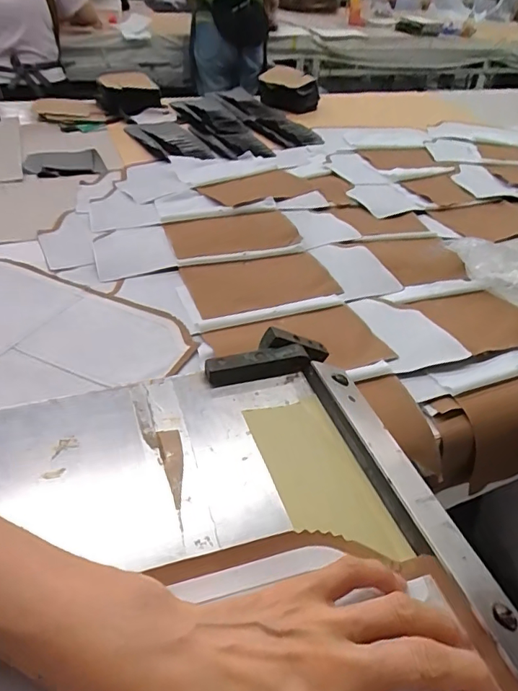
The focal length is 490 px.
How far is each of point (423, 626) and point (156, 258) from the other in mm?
625

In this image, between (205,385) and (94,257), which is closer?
(205,385)

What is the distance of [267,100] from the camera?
1473 millimetres

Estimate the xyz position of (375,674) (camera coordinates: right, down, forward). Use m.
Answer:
(0.047, 0.133, 0.198)

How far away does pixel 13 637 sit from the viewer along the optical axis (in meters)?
0.192

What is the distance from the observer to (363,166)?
109.9 cm

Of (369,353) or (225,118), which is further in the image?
(225,118)

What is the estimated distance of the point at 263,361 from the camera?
0.381 metres

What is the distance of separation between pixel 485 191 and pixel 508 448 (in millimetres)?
715

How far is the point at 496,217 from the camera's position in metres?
0.973

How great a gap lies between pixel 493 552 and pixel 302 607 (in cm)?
88.1

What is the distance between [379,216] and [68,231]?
0.543 metres

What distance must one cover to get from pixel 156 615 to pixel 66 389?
41.1 cm

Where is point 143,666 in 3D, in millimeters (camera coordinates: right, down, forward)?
(-45, 125, 190)

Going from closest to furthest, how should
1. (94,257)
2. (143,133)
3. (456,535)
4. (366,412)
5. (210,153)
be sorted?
(456,535), (366,412), (94,257), (210,153), (143,133)

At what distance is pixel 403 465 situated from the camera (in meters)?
0.328

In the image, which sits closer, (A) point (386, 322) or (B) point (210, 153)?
(A) point (386, 322)

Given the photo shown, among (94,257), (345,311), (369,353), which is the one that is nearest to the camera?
(369,353)

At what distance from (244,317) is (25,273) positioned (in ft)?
1.060

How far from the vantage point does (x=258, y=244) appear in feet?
2.512

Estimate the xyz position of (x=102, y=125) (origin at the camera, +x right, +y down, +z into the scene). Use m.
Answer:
(-0.392, -0.551, 1.226)

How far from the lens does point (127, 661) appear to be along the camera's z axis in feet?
0.623

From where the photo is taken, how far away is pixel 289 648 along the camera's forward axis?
0.203m
